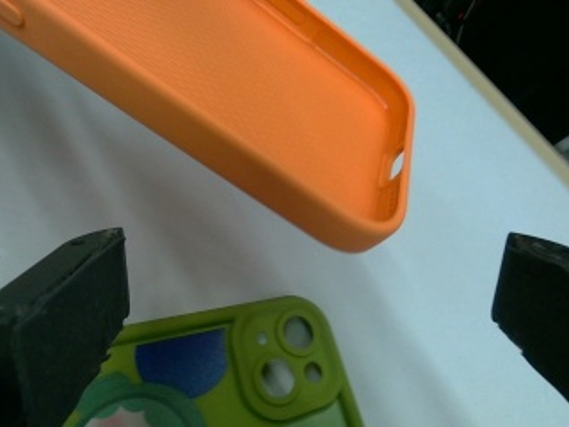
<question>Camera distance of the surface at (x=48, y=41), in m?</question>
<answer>0.069 m</answer>
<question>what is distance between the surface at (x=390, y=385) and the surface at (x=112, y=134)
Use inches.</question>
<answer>6.4 in</answer>
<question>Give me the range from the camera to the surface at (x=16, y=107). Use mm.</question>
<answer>156 mm</answer>
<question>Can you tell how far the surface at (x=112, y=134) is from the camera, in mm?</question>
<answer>169 mm</answer>
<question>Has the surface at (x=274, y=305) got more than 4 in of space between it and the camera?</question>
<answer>yes</answer>
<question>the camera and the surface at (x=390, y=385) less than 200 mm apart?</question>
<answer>yes</answer>
